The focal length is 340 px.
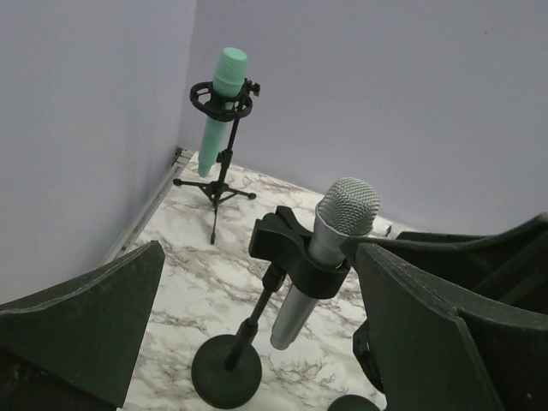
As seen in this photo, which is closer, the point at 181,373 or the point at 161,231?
the point at 181,373

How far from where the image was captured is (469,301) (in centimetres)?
8.1

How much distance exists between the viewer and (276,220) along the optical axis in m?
0.331

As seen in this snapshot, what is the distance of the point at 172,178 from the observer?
80.5 centimetres

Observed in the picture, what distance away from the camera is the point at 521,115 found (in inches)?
29.05

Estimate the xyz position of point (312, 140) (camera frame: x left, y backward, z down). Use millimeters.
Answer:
(-93, -856, -175)

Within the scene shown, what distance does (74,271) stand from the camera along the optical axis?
1.744 ft

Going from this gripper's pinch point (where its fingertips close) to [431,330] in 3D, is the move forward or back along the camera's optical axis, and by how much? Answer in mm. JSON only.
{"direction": "back", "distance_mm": 68}

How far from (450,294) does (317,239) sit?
20.2cm

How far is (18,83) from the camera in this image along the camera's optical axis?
295 mm

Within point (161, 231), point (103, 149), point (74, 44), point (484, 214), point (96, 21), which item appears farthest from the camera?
point (484, 214)

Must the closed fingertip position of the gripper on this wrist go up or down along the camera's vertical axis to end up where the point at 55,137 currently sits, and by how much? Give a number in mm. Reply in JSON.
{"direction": "up", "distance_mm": 99}

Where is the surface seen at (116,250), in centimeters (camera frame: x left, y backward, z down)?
(30.6, -63.6, 7.8)

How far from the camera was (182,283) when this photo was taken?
23.96 inches

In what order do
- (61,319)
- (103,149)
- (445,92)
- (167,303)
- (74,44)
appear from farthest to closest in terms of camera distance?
1. (445,92)
2. (167,303)
3. (103,149)
4. (74,44)
5. (61,319)

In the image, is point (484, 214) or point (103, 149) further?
point (484, 214)

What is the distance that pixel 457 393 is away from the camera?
0.234ft

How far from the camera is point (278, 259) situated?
1.071 ft

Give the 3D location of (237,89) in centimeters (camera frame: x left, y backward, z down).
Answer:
(5.8, -50.1, -18.0)

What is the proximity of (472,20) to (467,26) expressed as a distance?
1.2 cm

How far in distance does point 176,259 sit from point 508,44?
77.6 cm

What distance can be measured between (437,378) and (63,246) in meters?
0.519

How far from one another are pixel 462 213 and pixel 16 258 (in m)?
0.982

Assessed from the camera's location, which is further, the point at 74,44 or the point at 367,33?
the point at 367,33

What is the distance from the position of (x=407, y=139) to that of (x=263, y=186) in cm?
37.8

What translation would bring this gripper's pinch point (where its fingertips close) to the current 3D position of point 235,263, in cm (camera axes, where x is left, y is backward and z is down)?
(7.7, -53.0, 9.0)

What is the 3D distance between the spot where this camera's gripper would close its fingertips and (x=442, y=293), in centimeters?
7.9
